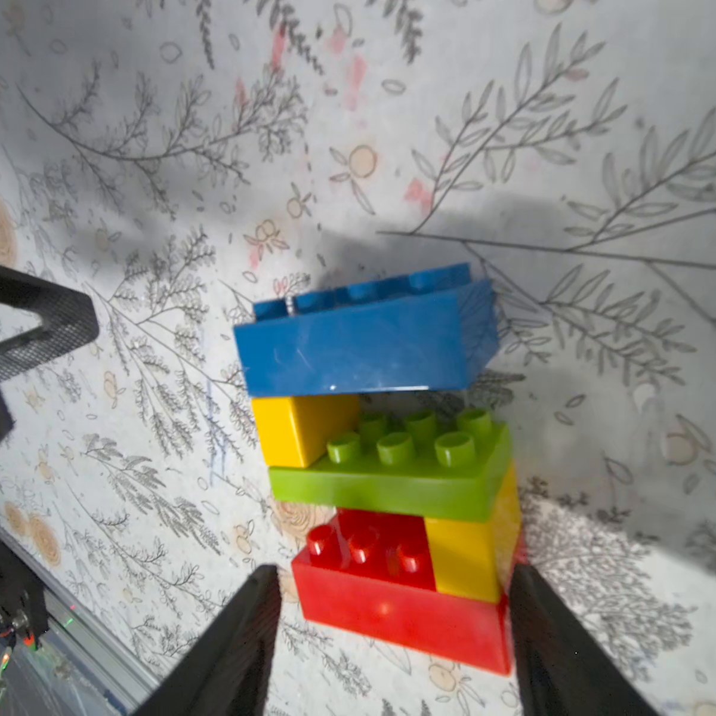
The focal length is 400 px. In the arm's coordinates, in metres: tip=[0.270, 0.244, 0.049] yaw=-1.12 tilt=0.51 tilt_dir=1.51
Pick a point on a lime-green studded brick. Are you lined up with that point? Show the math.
Lime-green studded brick: pixel (413, 468)
Going straight down, the gripper lands at: (410, 563)
Gap right in the picture ≈ 0.000 m
Gap up in the picture ≈ 0.025 m
Picture right, in the arm's axes = (cos(yaw), sin(yaw)) = (cos(-1.12), sin(-1.12)) = (0.436, -0.900)
Picture up, in the arm's axes = (-sin(yaw), cos(yaw)) = (0.900, 0.436)
Move = gap right × picture right + gap up × picture up = 0.000 × (0.436, -0.900) + 0.025 × (0.900, 0.436) = (0.023, 0.011) m
Goal = tip + move = (0.270, 0.244) + (0.023, 0.011) = (0.293, 0.255) m
Distance to move = √(0.023² + 0.011²) = 0.025 m
Lined up (within 0.02 m)? 0.025 ≥ 0.02, so no
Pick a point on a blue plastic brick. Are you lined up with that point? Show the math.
Blue plastic brick: pixel (405, 332)
Going straight down, the gripper lands at: (410, 563)
Gap right in the picture ≈ 0.000 m
Gap up in the picture ≈ 0.057 m
Picture right, in the arm's axes = (cos(yaw), sin(yaw)) = (cos(-1.12), sin(-1.12)) = (0.436, -0.900)
Picture up, in the arm's axes = (-sin(yaw), cos(yaw)) = (0.900, 0.436)
Move = gap right × picture right + gap up × picture up = 0.000 × (0.436, -0.900) + 0.057 × (0.900, 0.436) = (0.051, 0.025) m
Goal = tip + move = (0.270, 0.244) + (0.051, 0.025) = (0.321, 0.269) m
Distance to move = √(0.051² + 0.025²) = 0.057 m
Lined up (within 0.02 m)? 0.057 ≥ 0.02, so no
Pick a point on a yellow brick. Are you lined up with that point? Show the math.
Yellow brick: pixel (298, 423)
Going straight down, the gripper lands at: (410, 563)
Gap right in the picture ≈ -0.032 m
Gap up in the picture ≈ 0.031 m
Picture right, in the arm's axes = (cos(yaw), sin(yaw)) = (cos(-1.12), sin(-1.12)) = (0.436, -0.900)
Picture up, in the arm's axes = (-sin(yaw), cos(yaw)) = (0.900, 0.436)
Move = gap right × picture right + gap up × picture up = -0.032 × (0.436, -0.900) + 0.031 × (0.900, 0.436) = (0.014, 0.042) m
Goal = tip + move = (0.270, 0.244) + (0.014, 0.042) = (0.284, 0.286) m
Distance to move = √(0.014² + 0.042²) = 0.044 m
Lined up (within 0.02 m)? 0.044 ≥ 0.02, so no
